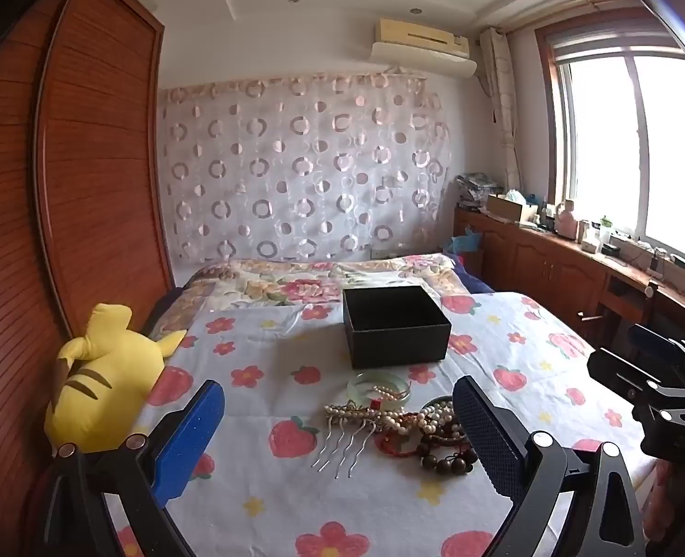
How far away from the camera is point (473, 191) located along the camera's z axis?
2.063 metres

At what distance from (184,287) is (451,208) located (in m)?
2.107

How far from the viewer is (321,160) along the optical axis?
2.012 m

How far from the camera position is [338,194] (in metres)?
2.125

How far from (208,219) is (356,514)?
87.73 inches

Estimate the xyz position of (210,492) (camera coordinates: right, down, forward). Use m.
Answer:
(-0.115, 0.184, 0.175)

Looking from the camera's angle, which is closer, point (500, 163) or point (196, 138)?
point (196, 138)

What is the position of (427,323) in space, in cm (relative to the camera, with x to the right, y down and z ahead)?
(12.9, 6.6, 41.3)

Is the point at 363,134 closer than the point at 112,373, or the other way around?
the point at 112,373

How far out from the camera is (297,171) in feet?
6.607

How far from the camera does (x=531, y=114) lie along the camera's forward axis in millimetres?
1571

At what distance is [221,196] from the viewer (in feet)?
6.483

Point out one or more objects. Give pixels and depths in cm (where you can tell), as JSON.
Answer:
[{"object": "wall air conditioner", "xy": [423, 43]}, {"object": "bright window", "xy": [634, 148]}, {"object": "bed", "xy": [385, 494], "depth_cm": 18.4}, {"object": "sheer curtain", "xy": [302, 171], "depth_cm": 202.0}, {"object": "tall wardrobe", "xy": [99, 171]}, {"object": "floral quilt", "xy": [325, 279], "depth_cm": 135.9}]

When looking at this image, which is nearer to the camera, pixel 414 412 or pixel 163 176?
pixel 414 412

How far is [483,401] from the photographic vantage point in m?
0.080

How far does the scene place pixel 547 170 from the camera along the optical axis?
62.62 inches

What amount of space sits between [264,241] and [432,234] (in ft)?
4.500

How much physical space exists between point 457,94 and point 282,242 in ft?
6.483
